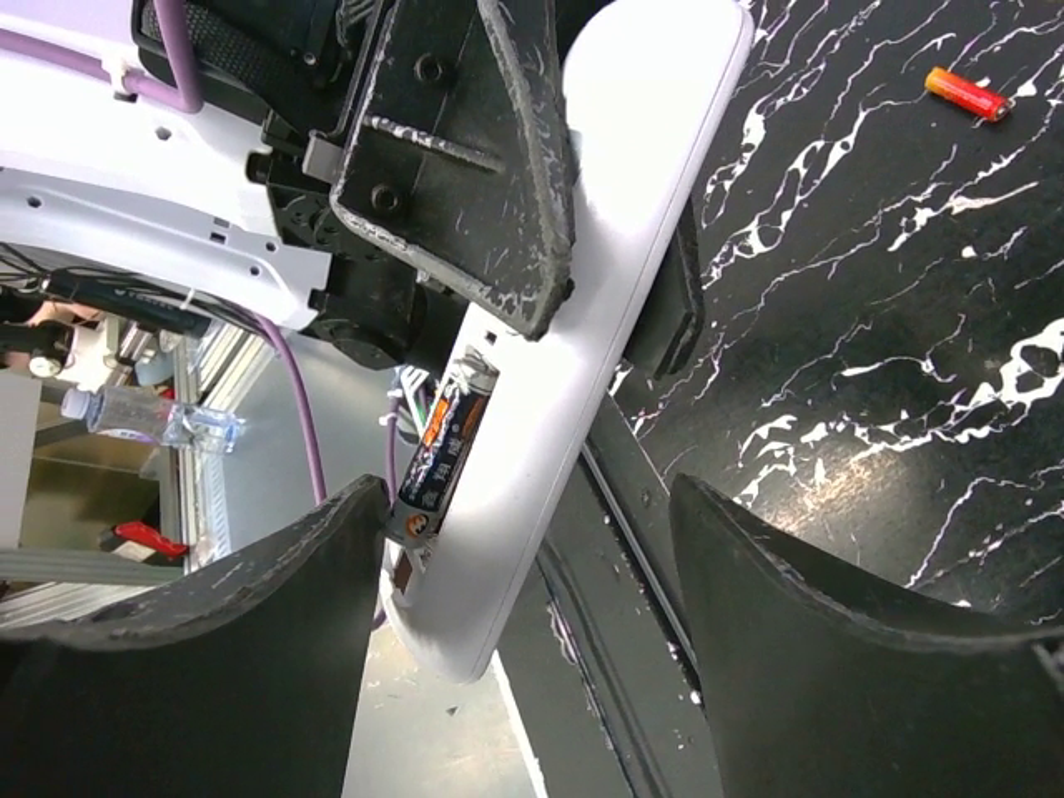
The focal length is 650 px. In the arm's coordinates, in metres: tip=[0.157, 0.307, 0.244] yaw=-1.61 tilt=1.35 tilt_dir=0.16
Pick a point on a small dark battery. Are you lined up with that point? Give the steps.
Small dark battery: pixel (467, 386)
Where the gripper would land, going straight down: (530, 490)
Gap right in the image: about 0.006 m, after correcting for the viewing angle (in raw pixels, the point is left of the landing spot)
Gap up in the image: about 0.015 m
Image right, in the arm's axes = (cos(yaw), sin(yaw)) = (cos(-1.61), sin(-1.61)) = (-0.039, -0.999)
Image up, in the arm's axes = (-sin(yaw), cos(yaw)) = (0.999, -0.039)
Move = gap right * image right + gap up * image up = 0.006 * (-0.039, -0.999) + 0.015 * (0.999, -0.039) = (0.015, -0.007) m
Goal = tip + move = (0.157, 0.307) + (0.015, -0.007) = (0.172, 0.300) m
Length of the move = sqrt(0.015^2 + (-0.007)^2) = 0.017 m
Lined up (within 0.02 m)? 0.017 < 0.02, so yes
